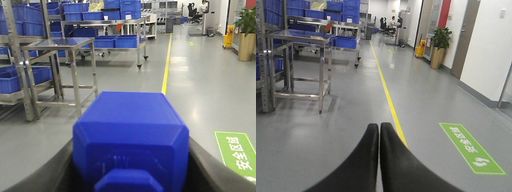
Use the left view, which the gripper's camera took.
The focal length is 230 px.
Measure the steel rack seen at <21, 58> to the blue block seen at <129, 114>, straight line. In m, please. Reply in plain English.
The steel rack seen at <21, 58> and the blue block seen at <129, 114> sit about 2.303 meters from each other.

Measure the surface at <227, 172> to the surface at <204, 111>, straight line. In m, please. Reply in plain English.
The surface at <227, 172> and the surface at <204, 111> sit about 2.504 meters from each other.

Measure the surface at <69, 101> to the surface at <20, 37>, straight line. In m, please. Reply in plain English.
The surface at <69, 101> and the surface at <20, 37> sit about 0.922 meters from each other.

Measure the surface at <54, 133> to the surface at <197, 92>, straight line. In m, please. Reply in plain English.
The surface at <54, 133> and the surface at <197, 92> sit about 1.853 meters from each other.

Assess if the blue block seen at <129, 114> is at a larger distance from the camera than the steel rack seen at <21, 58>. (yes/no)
no

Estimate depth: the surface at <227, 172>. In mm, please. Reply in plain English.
The surface at <227, 172> lies at roughly 80 millimeters from the camera.

